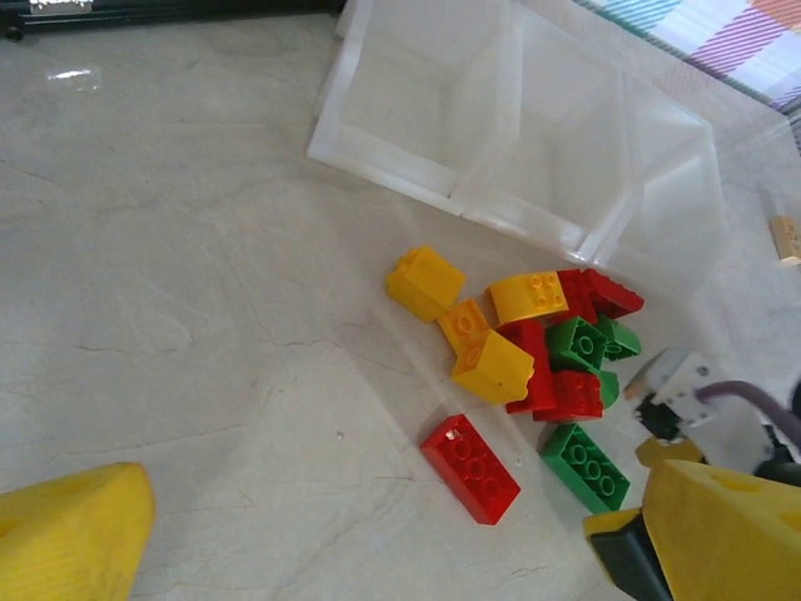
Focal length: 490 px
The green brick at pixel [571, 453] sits 29.5 centimetres from the gripper's fingertips.
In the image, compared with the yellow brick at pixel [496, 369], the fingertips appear lower.
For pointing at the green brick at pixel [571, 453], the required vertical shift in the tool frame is down.
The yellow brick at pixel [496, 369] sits 23.0 centimetres from the gripper's fingertips.
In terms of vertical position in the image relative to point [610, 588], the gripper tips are further up.
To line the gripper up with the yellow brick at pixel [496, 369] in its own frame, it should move 6.5 centimetres to the right and 10.4 centimetres down.
